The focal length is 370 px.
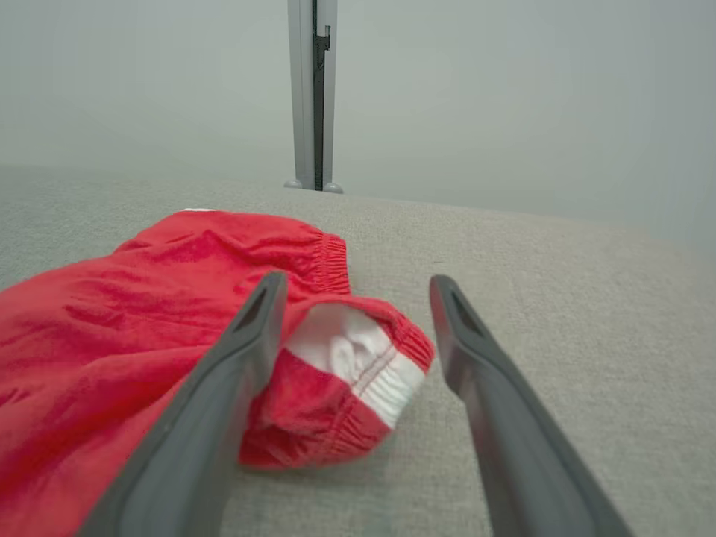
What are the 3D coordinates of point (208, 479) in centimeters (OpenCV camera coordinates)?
(-2.5, 3.5, 6.0)

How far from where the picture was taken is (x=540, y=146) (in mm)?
612

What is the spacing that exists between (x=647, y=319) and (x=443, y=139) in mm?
462

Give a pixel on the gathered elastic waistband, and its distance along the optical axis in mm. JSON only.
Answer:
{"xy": [333, 257], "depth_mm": 230}

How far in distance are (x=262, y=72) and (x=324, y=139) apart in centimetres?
14.4

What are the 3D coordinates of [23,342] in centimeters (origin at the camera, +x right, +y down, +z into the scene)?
(-13.2, 2.9, 14.2)

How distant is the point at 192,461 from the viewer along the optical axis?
0.191 ft

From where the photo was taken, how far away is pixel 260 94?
0.614 m

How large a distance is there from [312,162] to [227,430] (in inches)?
25.70

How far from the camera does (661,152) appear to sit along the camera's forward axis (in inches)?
23.25

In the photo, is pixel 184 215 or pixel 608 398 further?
pixel 184 215

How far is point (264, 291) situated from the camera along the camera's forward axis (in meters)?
0.098

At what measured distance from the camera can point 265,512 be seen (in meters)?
0.141

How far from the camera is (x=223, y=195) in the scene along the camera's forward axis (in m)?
0.368

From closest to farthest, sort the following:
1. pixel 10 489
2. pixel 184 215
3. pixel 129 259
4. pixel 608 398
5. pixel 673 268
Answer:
pixel 10 489 < pixel 608 398 < pixel 129 259 < pixel 184 215 < pixel 673 268

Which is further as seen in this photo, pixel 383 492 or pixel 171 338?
pixel 171 338

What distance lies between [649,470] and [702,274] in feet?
0.767

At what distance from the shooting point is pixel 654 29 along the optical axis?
1.652ft
